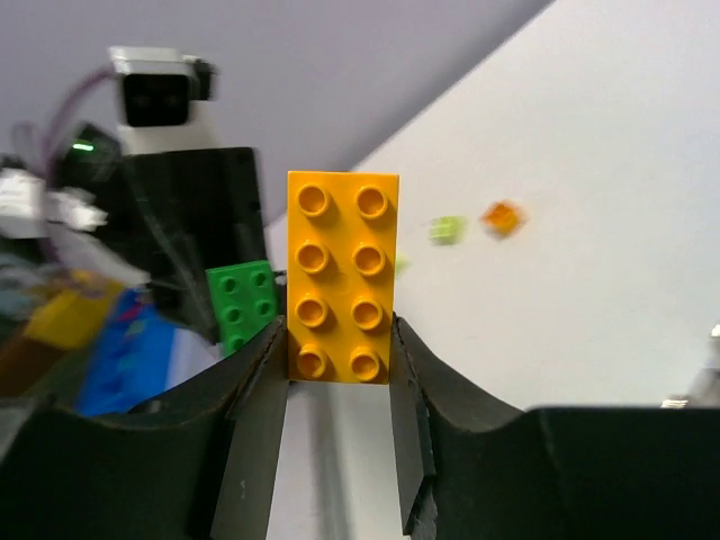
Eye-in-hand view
**To move the orange lego near <503, 218> farther from the middle of the picture, which way would it have to go, right or left? Answer in JSON.**
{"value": "right"}

**In a camera coordinate system whose z axis points into the scene, would the orange lego near <503, 218> sit at a higher z than the yellow lego near <341, 213>? Answer in JSON.**
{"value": "yes"}

**From the camera's view, which of the two is not the rightmost: the orange lego near <503, 218> or the yellow lego near <341, 213>? Answer in JSON.**
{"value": "the yellow lego"}

**Should the photographer's focus distance for the orange lego near <503, 218> be set nearer or farther compared with that for the yellow lego near <341, 213>? Answer in JSON.**
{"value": "farther"}

